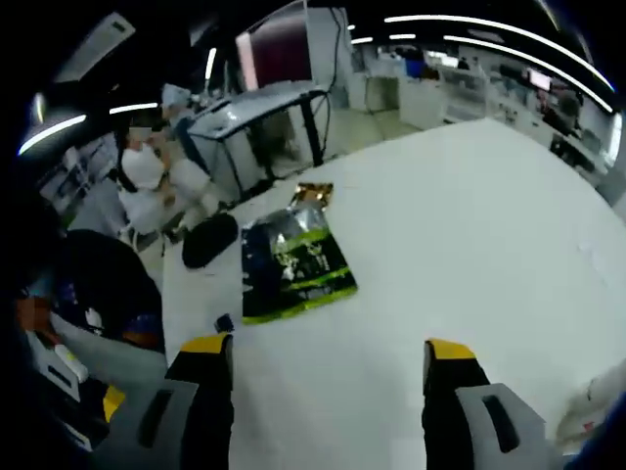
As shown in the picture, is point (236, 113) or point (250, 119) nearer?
point (250, 119)

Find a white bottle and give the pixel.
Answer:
[592,416]

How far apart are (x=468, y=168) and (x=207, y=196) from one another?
128.3cm

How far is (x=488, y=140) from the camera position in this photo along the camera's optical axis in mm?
392

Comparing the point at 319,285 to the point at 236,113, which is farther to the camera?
the point at 236,113

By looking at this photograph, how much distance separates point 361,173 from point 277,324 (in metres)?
0.263

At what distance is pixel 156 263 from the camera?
4.467 ft

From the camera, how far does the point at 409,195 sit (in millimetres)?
273

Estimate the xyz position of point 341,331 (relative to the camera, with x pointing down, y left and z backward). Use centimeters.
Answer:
(7.5, -1.4, -17.0)

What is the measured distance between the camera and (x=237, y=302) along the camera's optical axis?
205 millimetres

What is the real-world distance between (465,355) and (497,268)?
0.533 feet

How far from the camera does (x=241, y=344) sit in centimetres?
17.2

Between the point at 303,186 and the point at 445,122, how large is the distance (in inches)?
69.09

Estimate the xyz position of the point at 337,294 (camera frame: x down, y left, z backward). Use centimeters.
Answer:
(4.6, -1.1, -19.0)

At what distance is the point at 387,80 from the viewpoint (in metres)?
2.239

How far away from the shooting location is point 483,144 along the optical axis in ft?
1.228

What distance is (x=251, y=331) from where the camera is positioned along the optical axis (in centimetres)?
18.0

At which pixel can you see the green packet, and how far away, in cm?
(293,264), 22.1 cm

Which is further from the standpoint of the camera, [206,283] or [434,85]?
[434,85]
